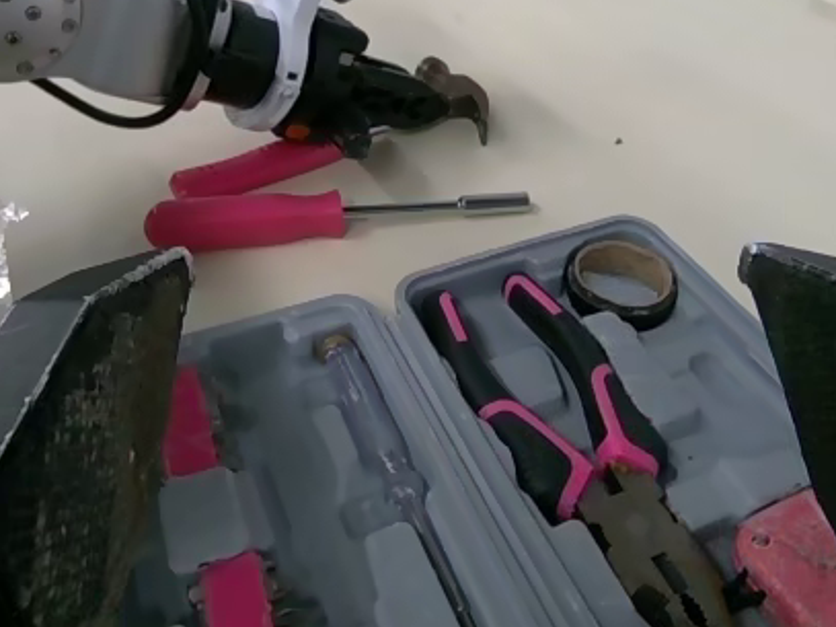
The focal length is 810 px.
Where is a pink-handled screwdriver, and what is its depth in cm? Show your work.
Location: (270, 218)
Edge pixels: (144, 228), (530, 204)
Apparent span = sqrt((530 - 144)**2 + (228 - 204)**2) = 387 px
Actual span ~ 17.3 cm
Depth = focal length * actual span / apparent span = 810 * 17.3 / 387 = 36.2 cm
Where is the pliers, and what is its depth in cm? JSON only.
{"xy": [606, 490], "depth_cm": 24.6}
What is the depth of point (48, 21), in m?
0.303
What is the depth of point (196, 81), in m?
0.349
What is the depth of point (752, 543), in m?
0.225
